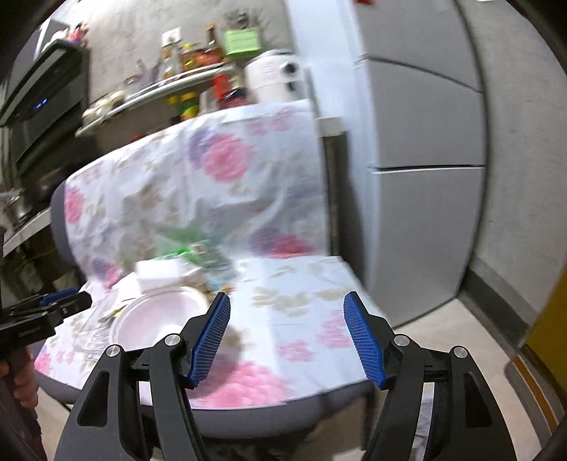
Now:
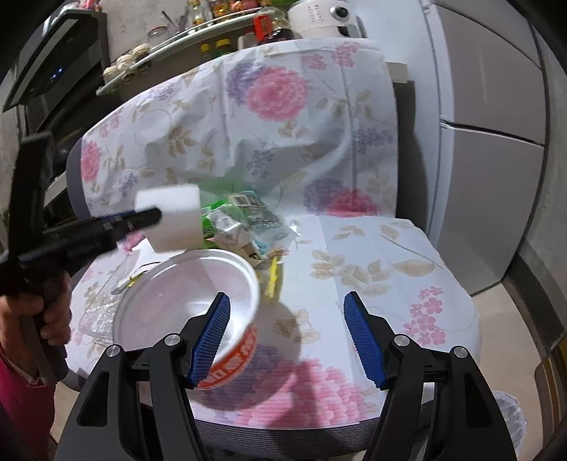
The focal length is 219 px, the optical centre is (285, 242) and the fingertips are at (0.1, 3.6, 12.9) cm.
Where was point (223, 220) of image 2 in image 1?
[185, 265]
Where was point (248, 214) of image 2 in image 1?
[206, 259]
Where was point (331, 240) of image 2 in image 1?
[269, 278]
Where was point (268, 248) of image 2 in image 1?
[220, 286]
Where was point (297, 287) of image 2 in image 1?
[241, 313]
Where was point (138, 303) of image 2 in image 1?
[122, 328]
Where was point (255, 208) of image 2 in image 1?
[211, 254]
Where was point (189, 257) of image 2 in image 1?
[159, 293]
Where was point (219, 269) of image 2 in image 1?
[183, 301]
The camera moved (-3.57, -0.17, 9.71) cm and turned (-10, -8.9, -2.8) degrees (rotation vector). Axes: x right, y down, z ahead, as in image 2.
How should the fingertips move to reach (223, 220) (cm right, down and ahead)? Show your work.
Match in image 1: (185, 265)
Lens distortion: small
Without the rotation = (185, 265) rotated by (10, 8.9, 2.8) degrees = (224, 223)
Parallax in y = 223 - 220 = 3 px, too small to triangulate
Estimated depth ≈ 27.1 cm
Right of the camera ≈ -8.0 cm
Down from the camera ≈ -2.8 cm
From the fingertips = (right, down, depth) - fingertips = (-8.0, -2.8, 27.1) - (0.1, 3.6, 12.9) = (-8.1, -6.4, 14.2) cm
Between the fingers? no
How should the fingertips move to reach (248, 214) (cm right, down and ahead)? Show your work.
Match in image 1: (206, 259)
Lens distortion: small
Without the rotation = (206, 259) rotated by (10, 8.9, 2.8) degrees = (243, 218)
Parallax in x = 243 - 248 = -5 px, too small to triangulate
Estimated depth ≈ 34.7 cm
Right of the camera = (x - centre x) * depth / focal length = (248 - 285) * 34.7 / 219 = -5.9 cm
Down from the camera = (y - centre y) * depth / focal length = (214 - 242) * 34.7 / 219 = -4.4 cm
From the fingertips = (right, down, depth) - fingertips = (-5.9, -4.4, 34.7) - (0.1, 3.6, 12.9) = (-6.0, -8.0, 21.8) cm
Between the fingers? no
